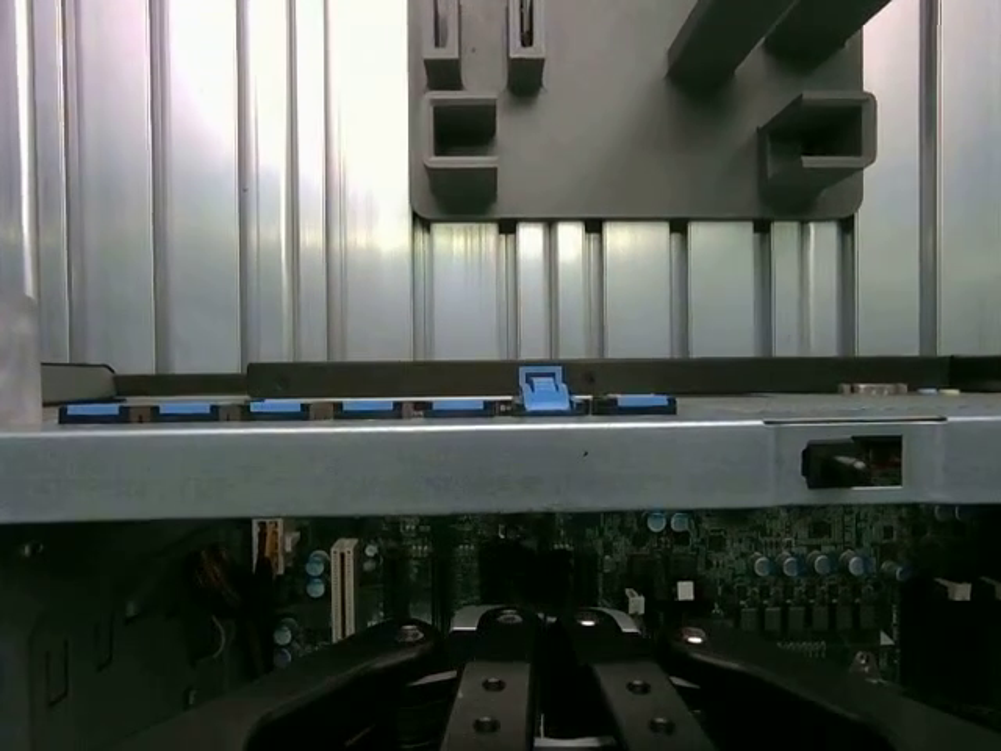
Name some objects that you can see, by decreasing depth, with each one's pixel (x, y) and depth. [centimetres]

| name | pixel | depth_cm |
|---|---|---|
| green circuit board | [825, 582] | 26.9 |
| blue plastic clip | [543, 388] | 15.3 |
| blue plastic clip | [624, 401] | 14.1 |
| blue plastic clip | [362, 406] | 14.0 |
| blue plastic clip | [261, 407] | 13.9 |
| blue plastic clip | [168, 409] | 13.8 |
| blue plastic clip | [77, 410] | 13.7 |

